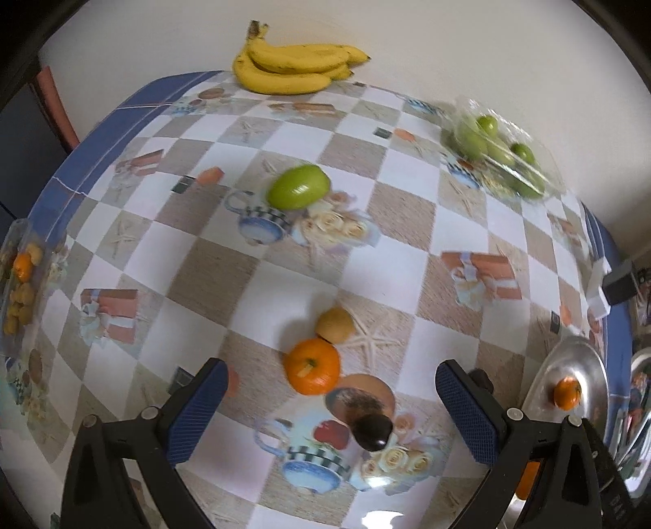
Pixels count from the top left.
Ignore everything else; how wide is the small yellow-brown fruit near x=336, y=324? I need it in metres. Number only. 0.026
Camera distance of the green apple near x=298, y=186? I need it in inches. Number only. 7.5
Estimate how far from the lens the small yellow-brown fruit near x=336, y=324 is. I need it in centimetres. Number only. 16.4
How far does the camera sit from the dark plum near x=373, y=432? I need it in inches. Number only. 5.5
